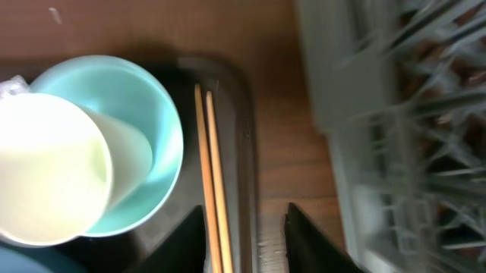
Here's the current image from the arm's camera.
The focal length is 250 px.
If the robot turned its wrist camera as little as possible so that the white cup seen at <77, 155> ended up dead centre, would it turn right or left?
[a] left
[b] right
a
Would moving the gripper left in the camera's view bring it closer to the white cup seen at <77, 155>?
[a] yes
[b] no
a
